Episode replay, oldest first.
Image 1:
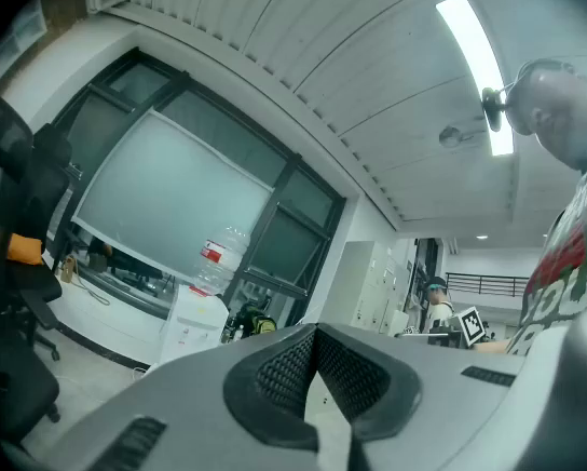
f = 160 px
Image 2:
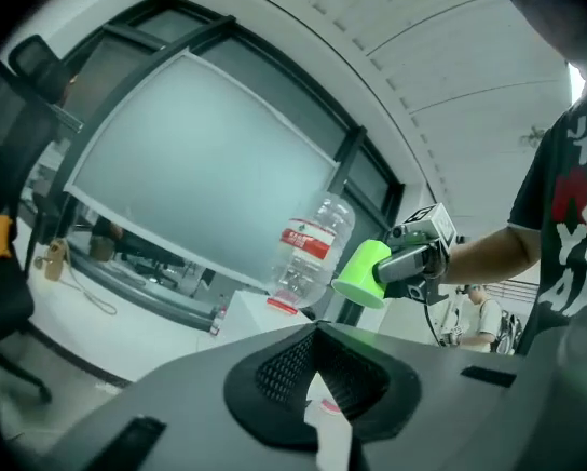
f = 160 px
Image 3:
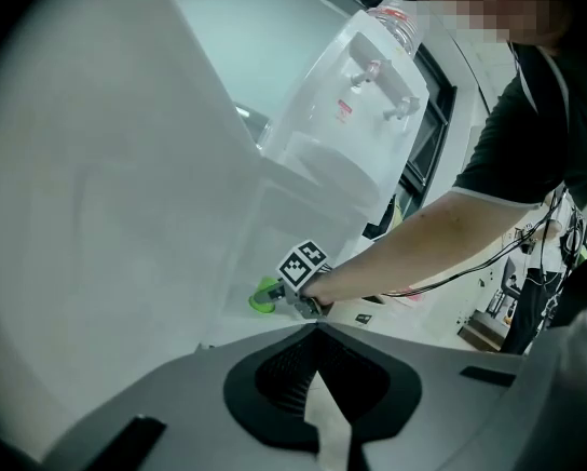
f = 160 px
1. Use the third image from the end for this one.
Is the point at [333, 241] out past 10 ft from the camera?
No
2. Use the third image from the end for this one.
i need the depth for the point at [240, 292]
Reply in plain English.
The camera is 5.9 ft from the point at [240, 292].
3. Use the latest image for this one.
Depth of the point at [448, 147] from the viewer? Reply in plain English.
The depth is 3.5 ft.
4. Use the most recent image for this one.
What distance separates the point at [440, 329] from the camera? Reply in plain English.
It's about 2.4 ft away.
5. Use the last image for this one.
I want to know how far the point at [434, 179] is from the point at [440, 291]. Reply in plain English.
It's about 3.3 ft.
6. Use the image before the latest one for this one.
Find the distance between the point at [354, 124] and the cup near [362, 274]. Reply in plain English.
Somewhere around 6.0 ft.
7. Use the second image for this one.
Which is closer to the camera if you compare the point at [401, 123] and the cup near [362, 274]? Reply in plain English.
Looks like the cup near [362, 274].
